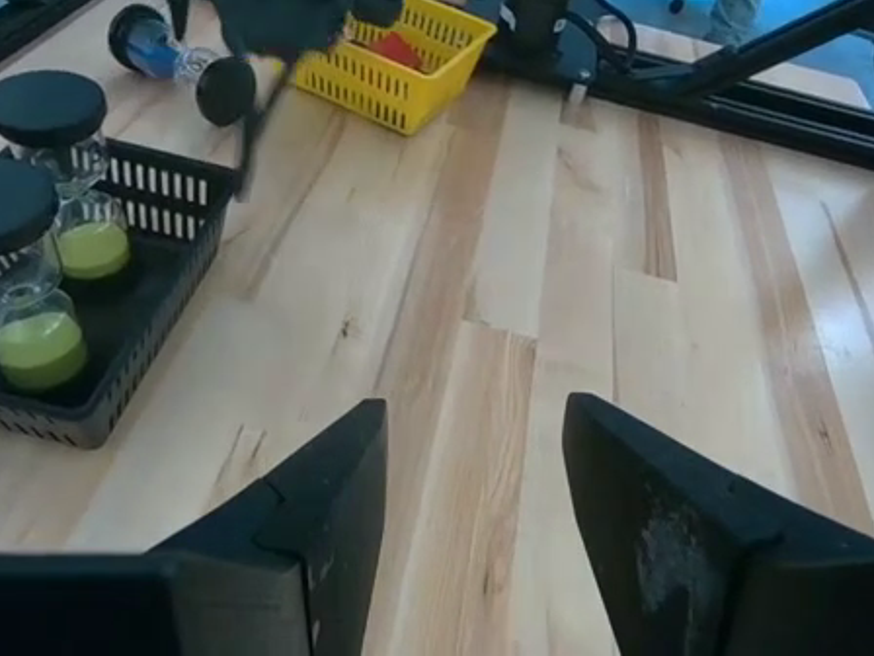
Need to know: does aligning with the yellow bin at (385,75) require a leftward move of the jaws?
Yes
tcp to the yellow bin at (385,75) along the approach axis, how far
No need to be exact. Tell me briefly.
Around 36 cm forward.
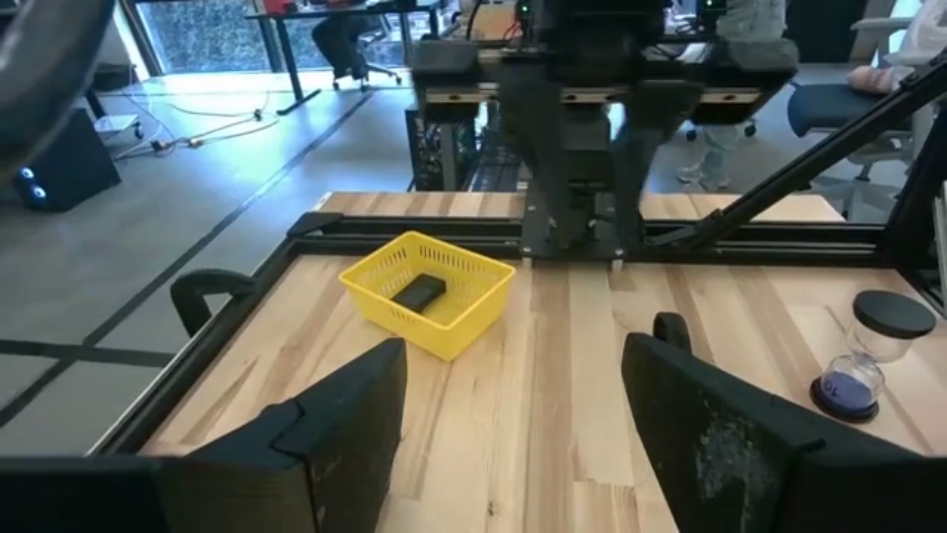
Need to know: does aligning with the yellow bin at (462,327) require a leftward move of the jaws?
Yes
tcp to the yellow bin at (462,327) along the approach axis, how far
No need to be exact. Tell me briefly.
Around 30 cm forward.
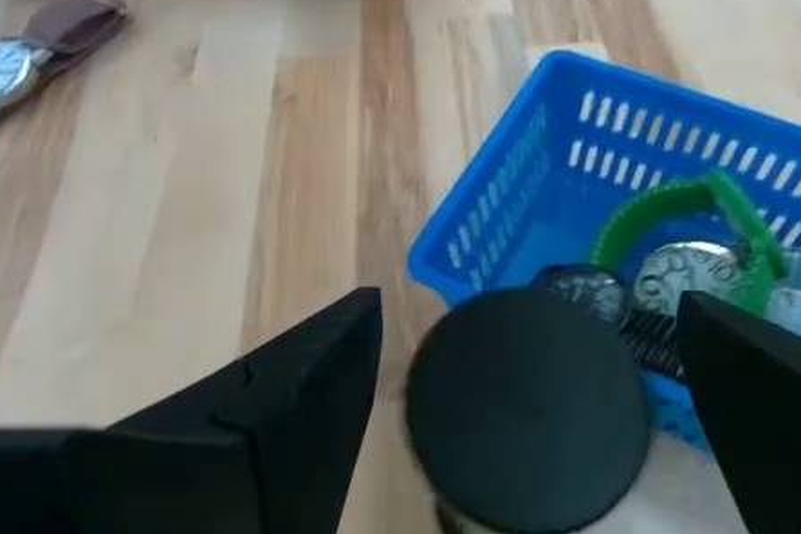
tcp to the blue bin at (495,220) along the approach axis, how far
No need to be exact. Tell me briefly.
Around 10 cm forward.
